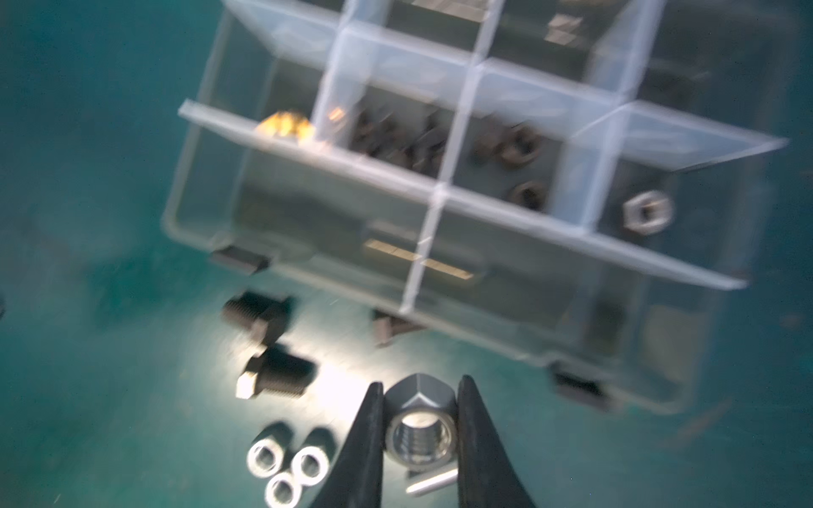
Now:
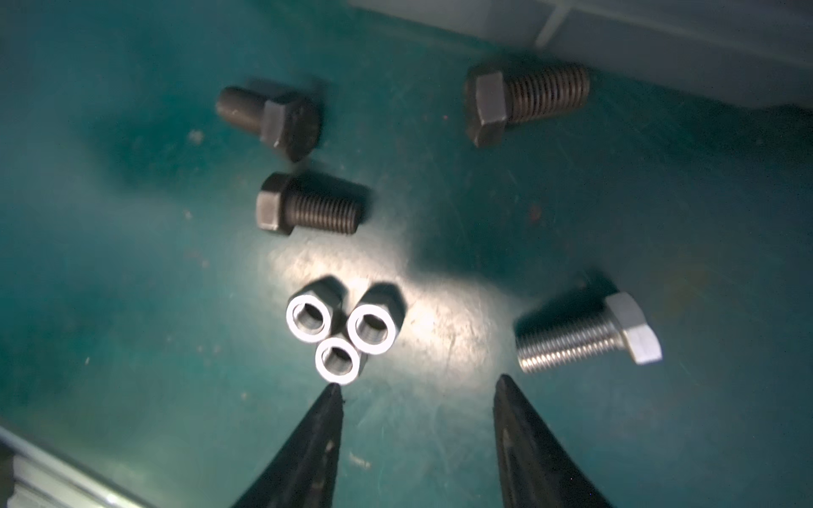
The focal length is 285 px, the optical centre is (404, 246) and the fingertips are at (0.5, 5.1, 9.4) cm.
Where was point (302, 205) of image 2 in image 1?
[270, 377]
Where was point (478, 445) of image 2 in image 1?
out of view
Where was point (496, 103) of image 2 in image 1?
[385, 334]
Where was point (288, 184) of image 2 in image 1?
[262, 363]
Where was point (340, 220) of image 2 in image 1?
[295, 387]
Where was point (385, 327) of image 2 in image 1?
[319, 464]
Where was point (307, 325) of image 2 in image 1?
[263, 464]
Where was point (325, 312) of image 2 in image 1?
[277, 453]
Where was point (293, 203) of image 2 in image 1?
[265, 377]
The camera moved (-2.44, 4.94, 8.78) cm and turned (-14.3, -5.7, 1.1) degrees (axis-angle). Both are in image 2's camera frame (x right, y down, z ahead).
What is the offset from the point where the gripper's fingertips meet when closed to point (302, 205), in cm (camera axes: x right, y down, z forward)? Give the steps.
Match in image 1: (270, 377)
Lens distortion: small, but non-square pixels can throw off triangulation
Depth by eye: about 12.3 cm
Right of the camera: about -4.4 cm
Down from the camera: about -1.6 cm
From the fingertips = (right, down, depth) - fingertips = (-4.4, -1.6, 12.3) - (0.5, 5.1, 9.4) = (-4.9, -6.7, 2.9) cm
Between the fingers? no
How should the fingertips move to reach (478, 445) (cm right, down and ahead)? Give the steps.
Match in image 1: out of view, so can't triangulate
Depth by eye: about 14.9 cm
Right of the camera: about 3.9 cm
Down from the camera: about 9.7 cm
From the fingertips = (right, down, depth) - fingertips = (3.9, 9.7, 14.9) - (0.5, 5.1, 9.4) = (3.4, 4.6, 5.5) cm
Between the fingers? no
